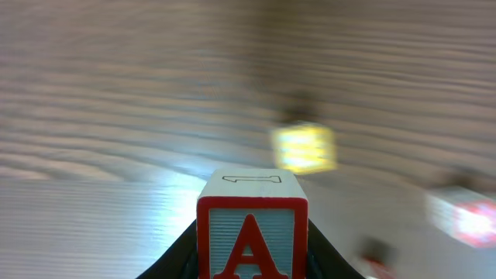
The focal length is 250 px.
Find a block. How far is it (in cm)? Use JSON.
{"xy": [252, 206], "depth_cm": 6.5}
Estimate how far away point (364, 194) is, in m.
0.213
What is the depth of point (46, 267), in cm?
21.9
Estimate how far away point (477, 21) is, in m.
0.190
